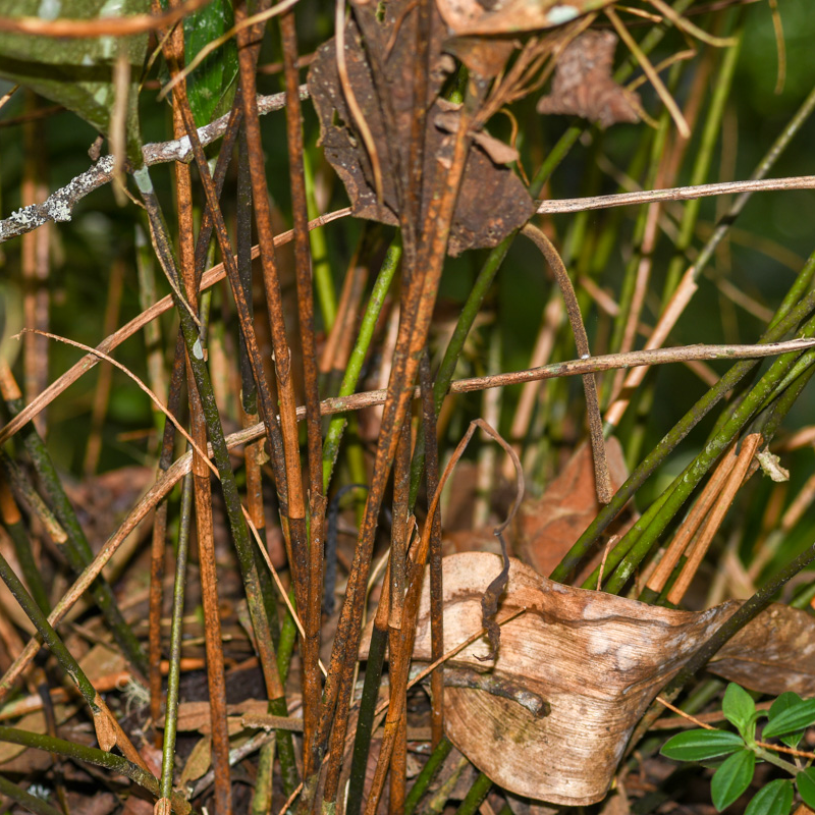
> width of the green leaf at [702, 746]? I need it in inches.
approximately 0.3 in
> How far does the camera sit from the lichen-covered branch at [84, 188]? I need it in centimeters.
approximately 22.3 cm
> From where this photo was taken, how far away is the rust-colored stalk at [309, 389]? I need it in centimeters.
approximately 21.3 cm
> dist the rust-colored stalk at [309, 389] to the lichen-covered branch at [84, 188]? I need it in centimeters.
approximately 6.9 cm
